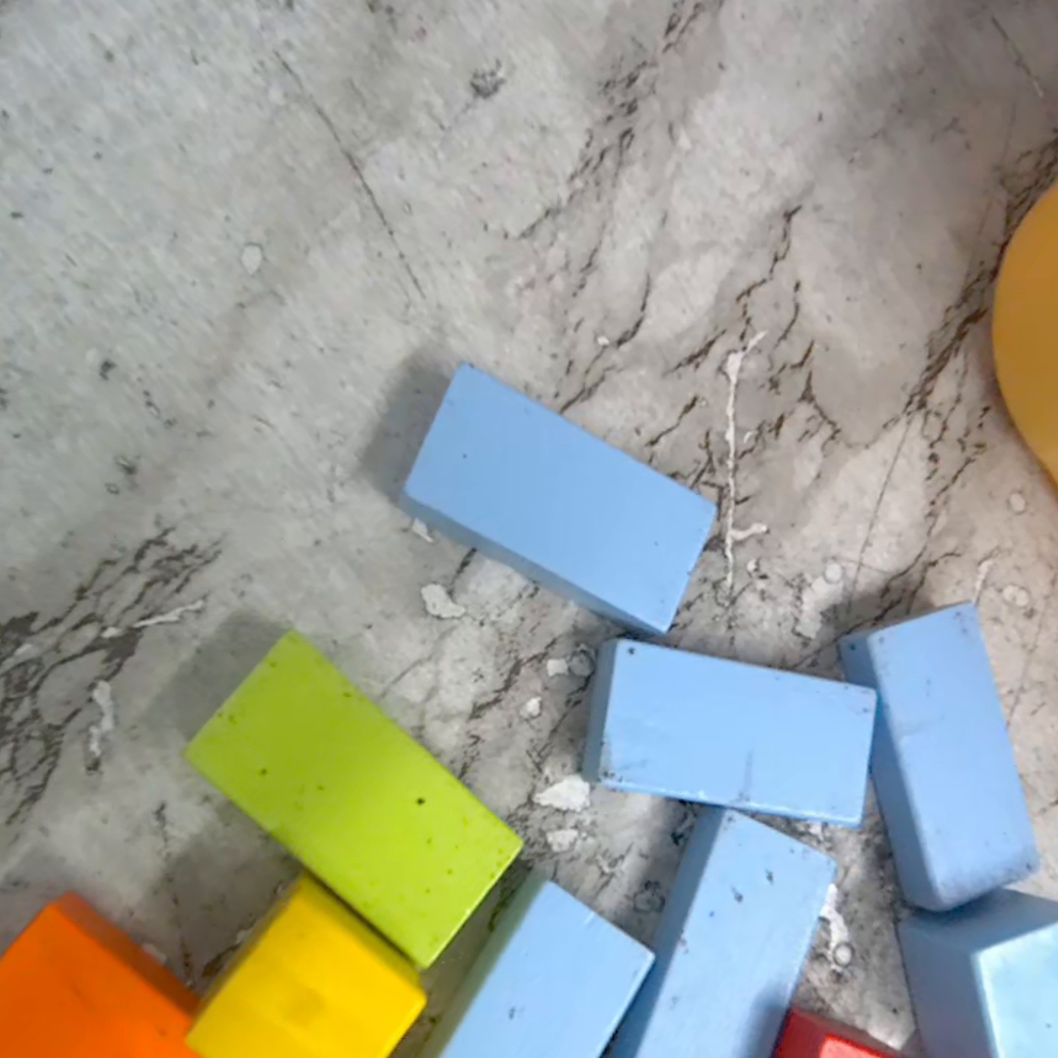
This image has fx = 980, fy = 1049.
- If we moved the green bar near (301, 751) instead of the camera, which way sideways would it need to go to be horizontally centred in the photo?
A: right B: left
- A
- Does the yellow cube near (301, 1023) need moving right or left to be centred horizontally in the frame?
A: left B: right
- B
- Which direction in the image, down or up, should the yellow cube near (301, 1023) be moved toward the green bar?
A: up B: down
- A
